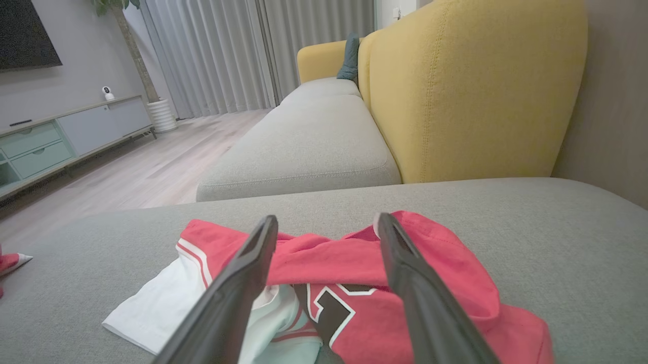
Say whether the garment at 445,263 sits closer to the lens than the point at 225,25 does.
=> yes
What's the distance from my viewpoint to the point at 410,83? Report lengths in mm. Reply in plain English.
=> The estimated depth of the point at 410,83 from the camera is 527mm.
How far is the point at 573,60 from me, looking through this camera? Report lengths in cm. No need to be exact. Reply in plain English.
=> Along the camera's viewing axis, the point at 573,60 is 41cm out.
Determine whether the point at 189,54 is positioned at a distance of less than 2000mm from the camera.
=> no
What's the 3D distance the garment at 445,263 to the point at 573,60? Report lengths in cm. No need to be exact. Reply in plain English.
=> The distance separating the garment at 445,263 and the point at 573,60 is roughly 48cm.
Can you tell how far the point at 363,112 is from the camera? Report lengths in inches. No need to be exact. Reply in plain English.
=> The z-distance from the camera to the point at 363,112 is 42in.
